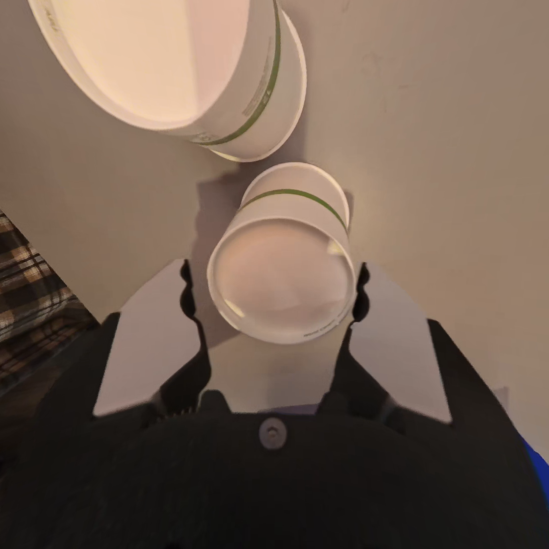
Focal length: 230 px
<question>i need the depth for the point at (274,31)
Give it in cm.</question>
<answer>Looks like 7.9 cm.</answer>
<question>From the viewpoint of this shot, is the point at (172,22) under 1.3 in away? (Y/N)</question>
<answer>N.</answer>
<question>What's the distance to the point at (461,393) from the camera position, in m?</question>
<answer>About 0.061 m from the camera.</answer>
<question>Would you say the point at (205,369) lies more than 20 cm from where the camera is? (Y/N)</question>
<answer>N.</answer>
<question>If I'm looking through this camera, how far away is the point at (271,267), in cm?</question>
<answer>Close to 9.4 cm.</answer>
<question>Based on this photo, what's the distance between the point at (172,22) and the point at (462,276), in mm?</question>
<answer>It comes to 243 mm.</answer>
